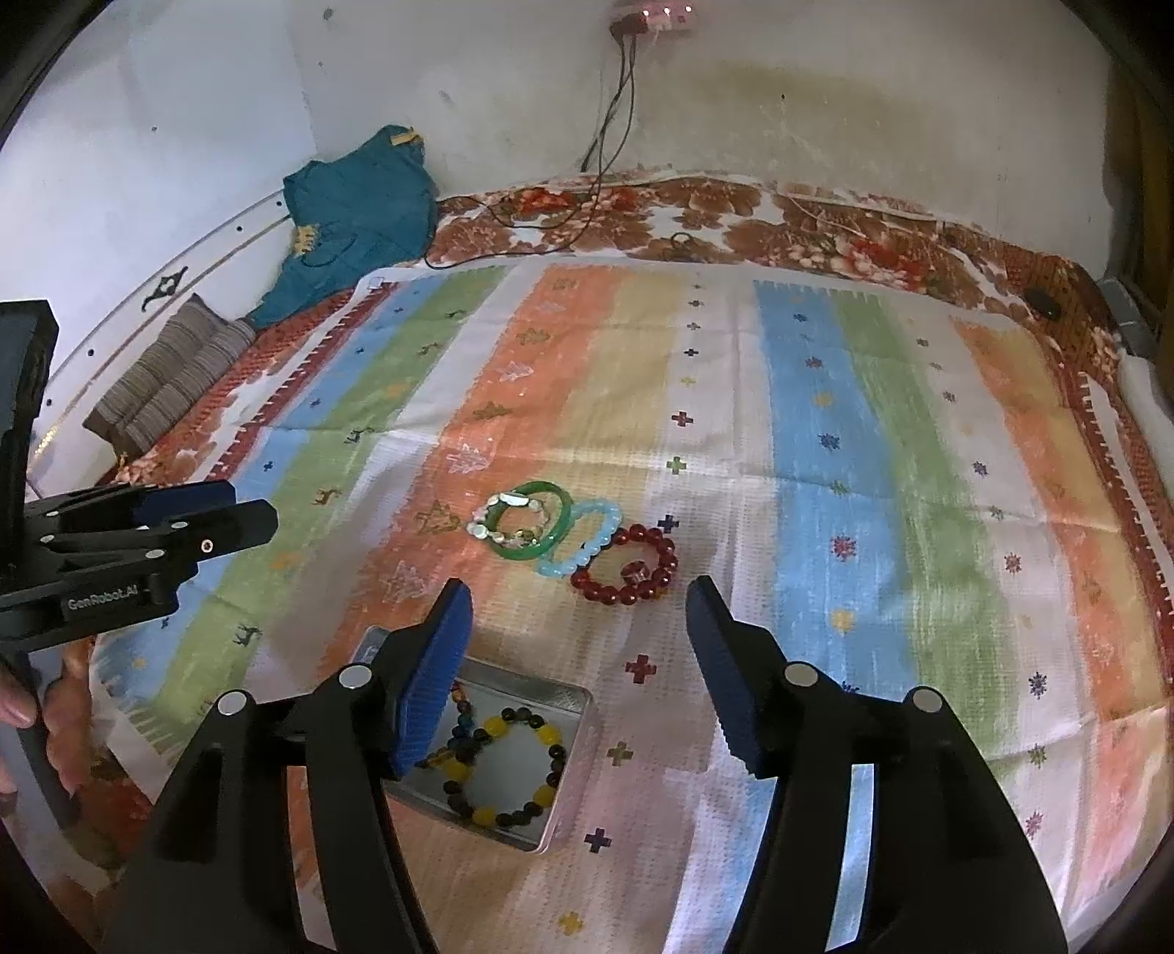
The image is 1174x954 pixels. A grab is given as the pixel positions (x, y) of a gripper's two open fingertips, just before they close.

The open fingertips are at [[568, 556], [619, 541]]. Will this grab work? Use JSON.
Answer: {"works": false, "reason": "slips"}

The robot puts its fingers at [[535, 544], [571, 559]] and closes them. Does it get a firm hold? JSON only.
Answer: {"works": false, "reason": "misses"}

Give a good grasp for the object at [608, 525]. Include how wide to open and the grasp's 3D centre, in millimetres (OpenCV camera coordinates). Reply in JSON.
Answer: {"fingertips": [[583, 533], [620, 553]], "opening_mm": 33, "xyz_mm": [11, 46, 332]}

